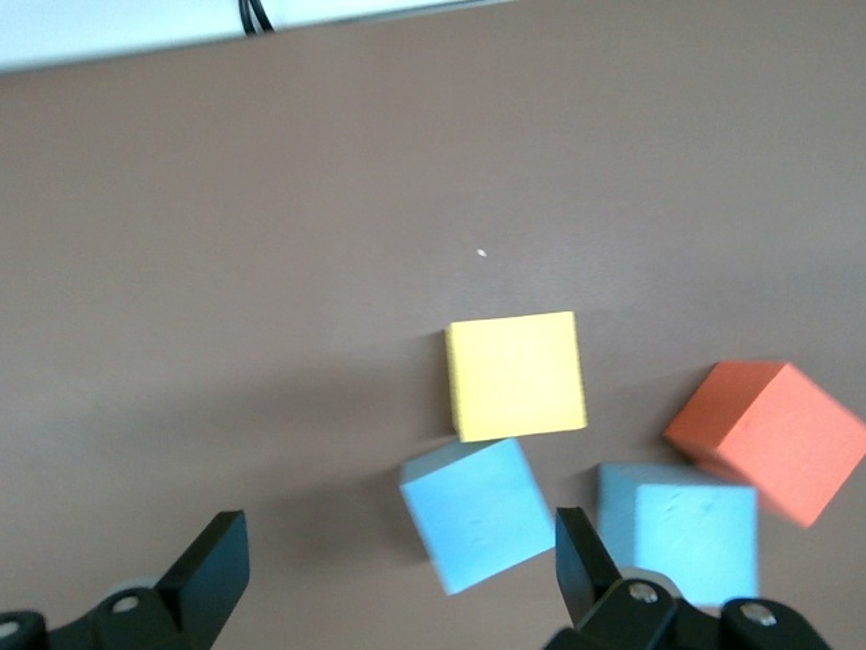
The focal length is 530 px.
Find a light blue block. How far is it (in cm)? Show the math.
Pixel: (474, 497)
Endpoints: (419, 533), (534, 482)
Span in pixels = √((534 − 419)² + (533 − 482)²) = 126 px
Physical span ≈ 6.3 cm
Distance from the camera = focal length × physical span ÷ span in pixels = 530 × 6.3 ÷ 126 = 26.5 cm
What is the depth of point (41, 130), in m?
0.320
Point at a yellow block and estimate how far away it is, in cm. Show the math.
Pixel: (512, 366)
Endpoints: (450, 383), (579, 369)
Span in pixels = √((579 − 450)² + (383 − 369)²) = 130 px
Physical span ≈ 6.5 cm
Distance from the camera = focal length × physical span ÷ span in pixels = 530 × 6.5 ÷ 130 = 26.5 cm
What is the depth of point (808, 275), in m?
0.330
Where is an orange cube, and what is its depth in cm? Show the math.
Pixel: (759, 425)
Endpoints: (737, 479), (811, 381)
Span in pixels = √((811 − 737)² + (479 − 381)²) = 123 px
Physical span ≈ 6.3 cm
Distance from the camera = focal length × physical span ÷ span in pixels = 530 × 6.3 ÷ 123 = 27.1 cm
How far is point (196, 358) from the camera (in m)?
0.314
